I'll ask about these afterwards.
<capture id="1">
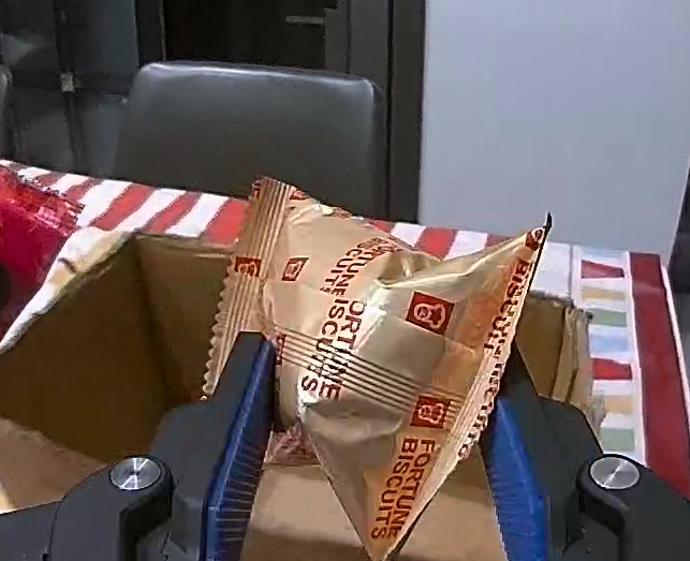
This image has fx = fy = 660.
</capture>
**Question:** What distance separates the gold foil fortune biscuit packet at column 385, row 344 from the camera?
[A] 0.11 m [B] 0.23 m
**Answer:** A

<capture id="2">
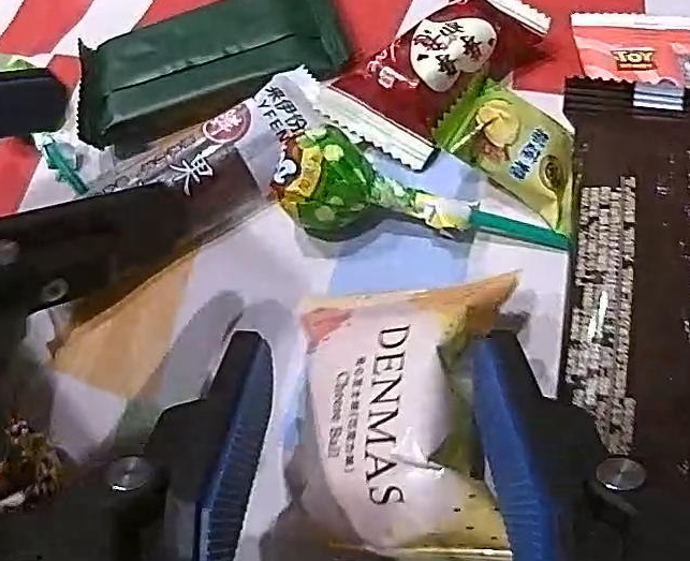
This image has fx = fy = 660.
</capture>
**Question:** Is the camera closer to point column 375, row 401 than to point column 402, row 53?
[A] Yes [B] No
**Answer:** A

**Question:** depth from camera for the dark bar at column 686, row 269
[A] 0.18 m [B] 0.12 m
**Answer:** B

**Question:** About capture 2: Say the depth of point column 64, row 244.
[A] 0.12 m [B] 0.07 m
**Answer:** A

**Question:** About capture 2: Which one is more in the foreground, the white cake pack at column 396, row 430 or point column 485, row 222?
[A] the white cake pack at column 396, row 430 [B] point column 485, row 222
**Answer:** A

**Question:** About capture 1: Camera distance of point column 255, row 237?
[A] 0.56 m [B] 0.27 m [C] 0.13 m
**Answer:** C

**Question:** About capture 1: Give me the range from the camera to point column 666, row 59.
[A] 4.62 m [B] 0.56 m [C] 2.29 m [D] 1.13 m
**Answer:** D

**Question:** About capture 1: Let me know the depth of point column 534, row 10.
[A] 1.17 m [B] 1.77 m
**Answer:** A

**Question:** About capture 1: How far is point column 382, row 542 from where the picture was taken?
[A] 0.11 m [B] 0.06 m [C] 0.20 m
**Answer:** A

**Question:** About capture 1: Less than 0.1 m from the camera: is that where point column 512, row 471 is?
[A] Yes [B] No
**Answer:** A

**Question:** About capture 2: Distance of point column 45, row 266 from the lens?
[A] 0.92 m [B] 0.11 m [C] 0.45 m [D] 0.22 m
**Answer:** B

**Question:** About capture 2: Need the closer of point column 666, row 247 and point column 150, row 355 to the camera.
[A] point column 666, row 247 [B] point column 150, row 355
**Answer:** A

